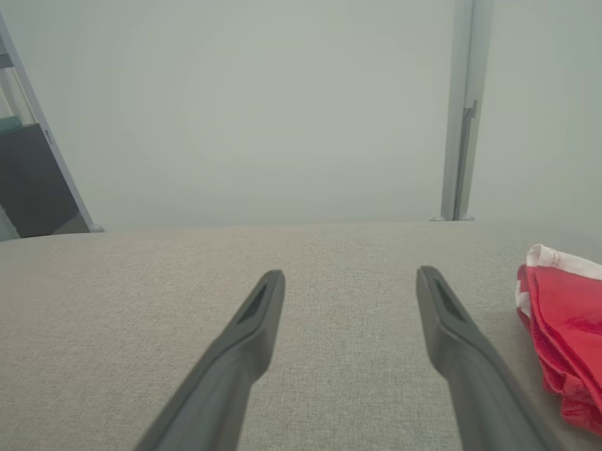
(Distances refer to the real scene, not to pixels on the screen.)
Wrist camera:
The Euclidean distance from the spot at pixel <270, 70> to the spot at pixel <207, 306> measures 0.55 meters.
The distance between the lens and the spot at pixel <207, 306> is 0.35 meters.
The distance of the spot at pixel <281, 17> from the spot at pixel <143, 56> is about 0.32 meters.
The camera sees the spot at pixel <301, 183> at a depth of 0.82 meters.
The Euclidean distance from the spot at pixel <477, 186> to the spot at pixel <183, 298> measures 0.67 meters.
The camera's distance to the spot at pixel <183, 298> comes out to 0.37 meters.
